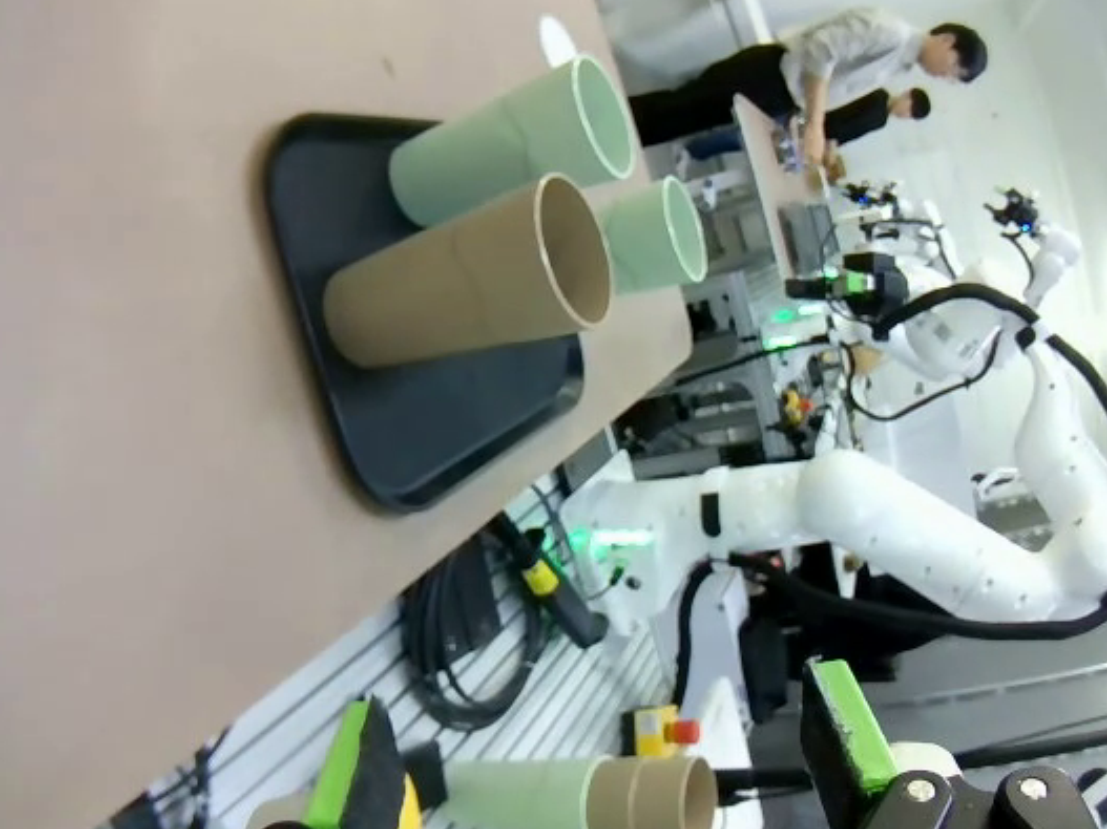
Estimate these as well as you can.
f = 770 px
Question: If this image were a map with north pointing up, which of the mint cup at (x=564, y=124) or the tan cup at (x=515, y=271) would lie further north?
Answer: the mint cup

Question: If the screen darkens row by row starting at the bottom, which of the mint cup at (x=564, y=124) or the tan cup at (x=515, y=271) goes dark first?
Answer: the tan cup

